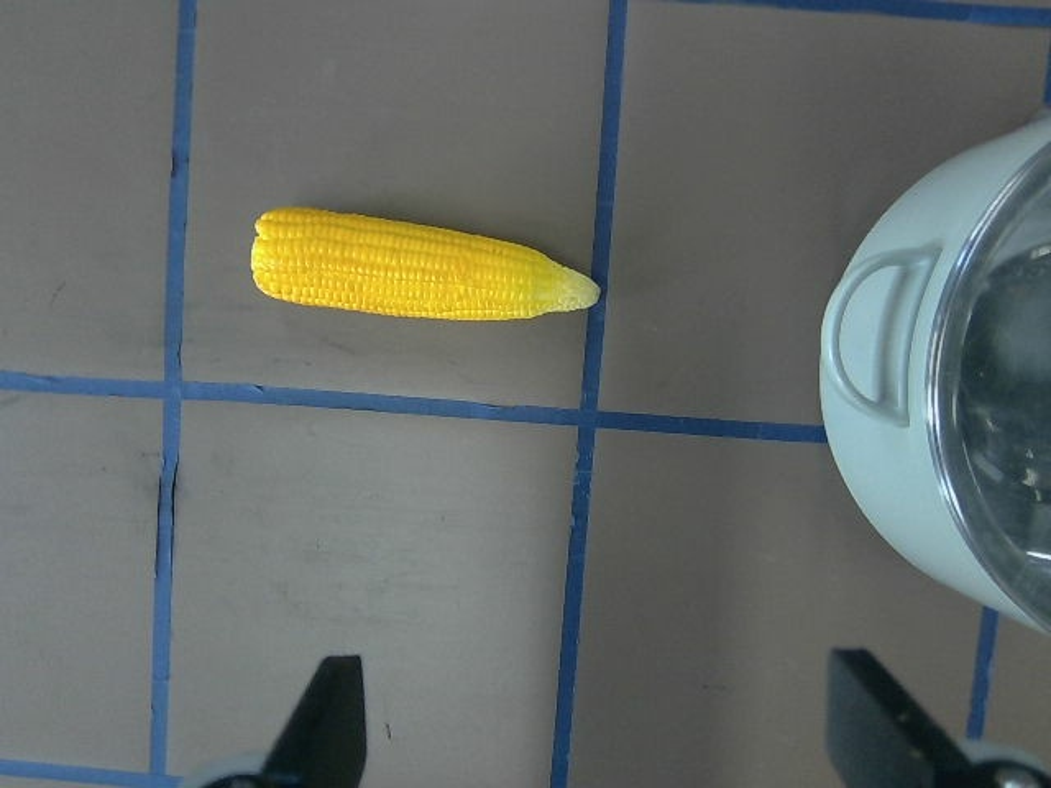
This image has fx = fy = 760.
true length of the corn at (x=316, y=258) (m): 0.179
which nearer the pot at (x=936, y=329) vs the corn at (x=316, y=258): pot
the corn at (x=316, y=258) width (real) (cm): 4.4
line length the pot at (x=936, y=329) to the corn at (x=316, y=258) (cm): 28.2
